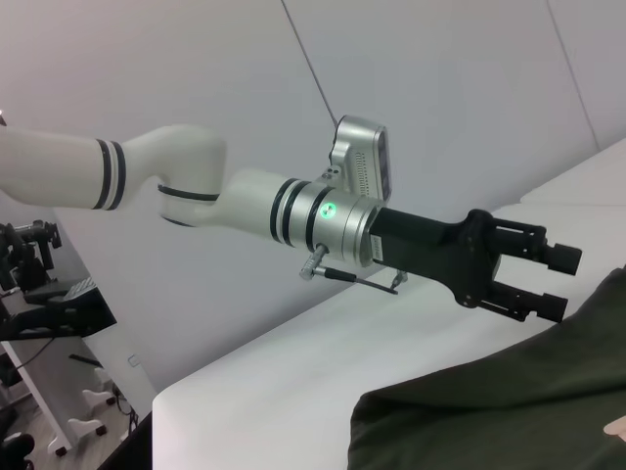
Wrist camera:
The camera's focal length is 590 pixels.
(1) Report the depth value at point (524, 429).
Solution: 38.6 centimetres
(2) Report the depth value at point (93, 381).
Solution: 332.7 centimetres
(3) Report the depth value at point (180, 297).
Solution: 82.9 centimetres
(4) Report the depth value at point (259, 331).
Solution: 85.8 centimetres
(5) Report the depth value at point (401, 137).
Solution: 89.3 centimetres
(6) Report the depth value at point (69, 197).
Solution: 49.9 centimetres
